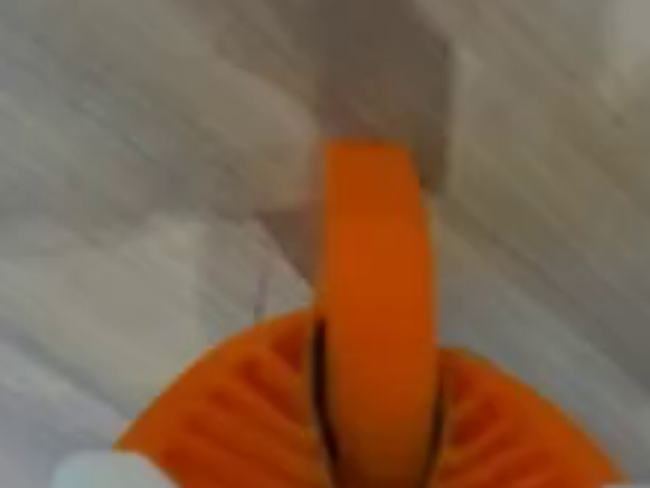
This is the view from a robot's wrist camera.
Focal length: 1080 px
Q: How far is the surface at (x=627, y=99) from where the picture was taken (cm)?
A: 24.2 centimeters
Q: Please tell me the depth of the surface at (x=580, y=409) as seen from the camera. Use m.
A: 0.273 meters
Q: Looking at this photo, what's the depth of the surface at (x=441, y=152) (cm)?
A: 24.5 centimeters
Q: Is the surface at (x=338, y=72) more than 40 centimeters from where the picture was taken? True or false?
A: false
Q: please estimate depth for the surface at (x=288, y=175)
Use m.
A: 0.246 meters
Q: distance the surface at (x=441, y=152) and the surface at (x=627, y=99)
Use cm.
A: 4.3 centimeters
